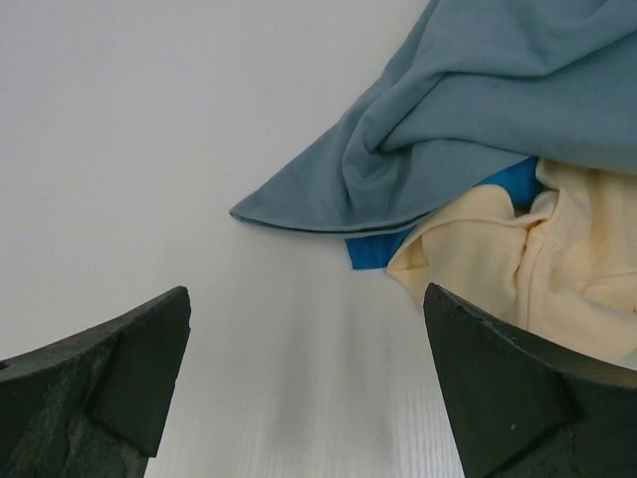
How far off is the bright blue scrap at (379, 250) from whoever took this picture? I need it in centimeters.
Somewhere near 28.2cm.
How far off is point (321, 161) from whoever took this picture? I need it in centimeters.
Somewhere near 31.5cm.
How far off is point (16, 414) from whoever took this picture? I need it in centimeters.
Somewhere near 6.1cm.
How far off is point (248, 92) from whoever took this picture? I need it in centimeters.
Somewhere near 36.6cm.
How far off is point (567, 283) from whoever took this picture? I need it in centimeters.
Somewhere near 20.7cm.
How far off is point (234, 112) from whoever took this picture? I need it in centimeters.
Somewhere near 35.6cm.
